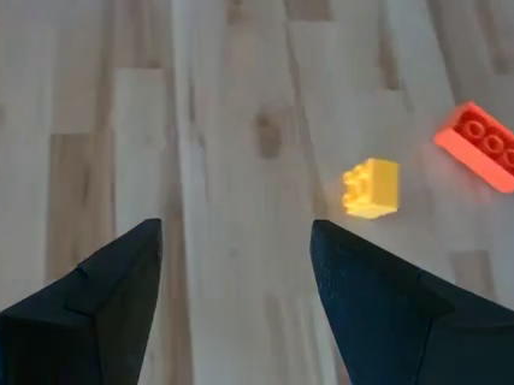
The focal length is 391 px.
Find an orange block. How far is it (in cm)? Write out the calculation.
Position in the image: (488, 148)
Edges: (473, 171), (507, 127)
Size in pixels = √((507 − 473)² + (171 − 127)²) = 56 px
Actual size ≈ 3.8 cm
Depth = focal length × actual size ÷ size in pixels = 391 × 3.8 ÷ 56 = 26.5 cm
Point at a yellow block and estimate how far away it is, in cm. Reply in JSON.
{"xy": [372, 187], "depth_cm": 24.4}
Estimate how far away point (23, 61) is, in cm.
27.8
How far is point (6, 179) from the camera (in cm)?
25.3
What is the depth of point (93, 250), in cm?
24.6
